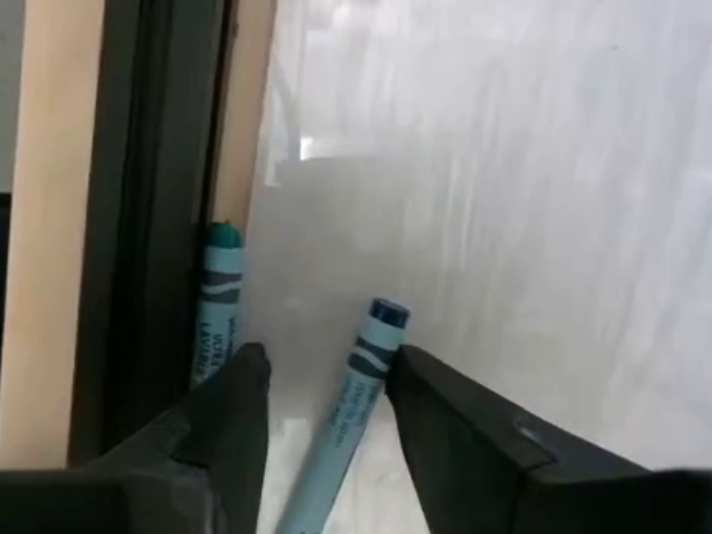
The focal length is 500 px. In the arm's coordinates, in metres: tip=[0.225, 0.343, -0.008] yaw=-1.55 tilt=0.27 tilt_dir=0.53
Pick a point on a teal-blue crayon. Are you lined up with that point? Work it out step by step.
Teal-blue crayon: at (332, 441)
Where the gripper would land: (332, 370)
Gap right in the image ~ 0.001 m
Gap up in the image ~ -0.012 m
Image right, in the arm's axes = (cos(yaw), sin(yaw)) = (cos(-1.55), sin(-1.55)) = (0.021, -1.000)
Image up, in the arm's axes = (-sin(yaw), cos(yaw)) = (1.000, 0.021)
Move = gap right * image right + gap up * image up = 0.001 * (0.021, -1.000) + (-0.012) * (1.000, 0.021) = (-0.012, -0.001) m
Target = tip + move = (0.225, 0.343) + (-0.012, -0.001) = (0.213, 0.342) m
Length of the move = sqrt((-0.012)**2 + (-0.001)**2) = 0.012 m
Lined up (within 0.02 m)? 0.012 < 0.02, so yes
